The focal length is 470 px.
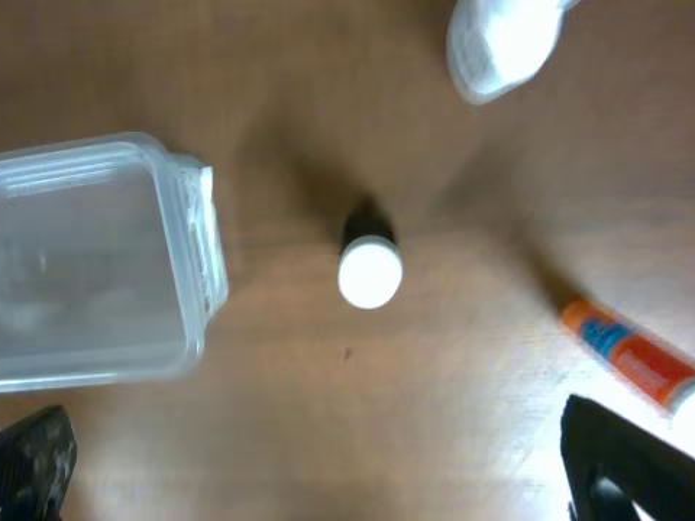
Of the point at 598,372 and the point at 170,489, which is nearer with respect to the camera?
the point at 598,372

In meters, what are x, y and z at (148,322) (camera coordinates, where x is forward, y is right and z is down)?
(0.359, -0.158, 0.049)

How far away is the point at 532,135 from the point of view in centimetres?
32.1

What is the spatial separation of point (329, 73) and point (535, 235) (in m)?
0.178

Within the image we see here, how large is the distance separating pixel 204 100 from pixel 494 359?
0.279m

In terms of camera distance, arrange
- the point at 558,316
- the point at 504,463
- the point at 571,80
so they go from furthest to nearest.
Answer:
the point at 504,463 > the point at 558,316 > the point at 571,80

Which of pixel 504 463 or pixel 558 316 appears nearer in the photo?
pixel 558 316

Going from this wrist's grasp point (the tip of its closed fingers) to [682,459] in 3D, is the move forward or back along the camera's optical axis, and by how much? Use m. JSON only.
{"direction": "back", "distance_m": 0.020}

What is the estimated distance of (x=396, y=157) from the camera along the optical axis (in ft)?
1.073

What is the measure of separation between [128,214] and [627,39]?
35.6 cm

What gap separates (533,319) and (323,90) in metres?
0.217

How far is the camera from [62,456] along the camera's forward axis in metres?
0.086

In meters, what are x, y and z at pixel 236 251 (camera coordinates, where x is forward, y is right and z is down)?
(0.344, -0.083, -0.007)

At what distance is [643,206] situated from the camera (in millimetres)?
327

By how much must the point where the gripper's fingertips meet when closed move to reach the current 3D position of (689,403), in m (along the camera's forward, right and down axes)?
(0.119, 0.154, 0.026)

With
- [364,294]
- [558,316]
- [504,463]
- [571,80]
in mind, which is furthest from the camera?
[504,463]

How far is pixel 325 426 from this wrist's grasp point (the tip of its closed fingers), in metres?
0.292

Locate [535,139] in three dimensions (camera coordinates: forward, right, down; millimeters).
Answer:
(322, 122, -80)

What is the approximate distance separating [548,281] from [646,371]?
0.334 feet

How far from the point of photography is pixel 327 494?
38.2 centimetres

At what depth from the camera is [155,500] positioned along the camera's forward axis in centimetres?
39.2

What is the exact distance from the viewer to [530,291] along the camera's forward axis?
34.1 centimetres

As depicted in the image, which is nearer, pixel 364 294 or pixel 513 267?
pixel 364 294

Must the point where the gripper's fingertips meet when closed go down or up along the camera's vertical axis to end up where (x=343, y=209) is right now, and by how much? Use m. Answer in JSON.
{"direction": "up", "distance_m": 0.071}

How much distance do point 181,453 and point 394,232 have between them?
0.254m

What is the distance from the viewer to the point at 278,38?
31.5 centimetres

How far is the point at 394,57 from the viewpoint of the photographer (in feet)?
1.032
